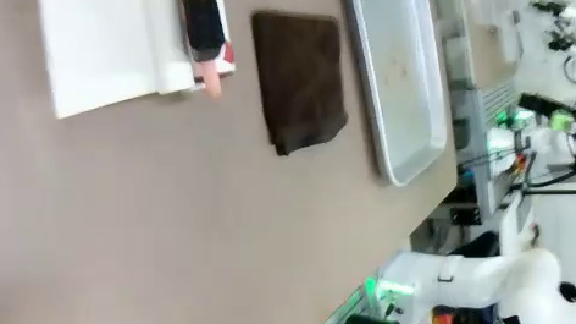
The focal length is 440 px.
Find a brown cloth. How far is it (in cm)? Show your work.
Location: (298, 47)
Opposite edges: (293, 15), (310, 144)
Apparent size = sqrt((310 - 293)^2 + (144 - 15)^2) = 130 px
Actual size ≈ 16.1 cm
Depth = focal length * actual size / apparent size = 440 * 16.1 / 130 = 54.5 cm
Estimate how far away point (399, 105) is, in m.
0.782
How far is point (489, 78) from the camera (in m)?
2.244
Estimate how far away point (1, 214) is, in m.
0.251
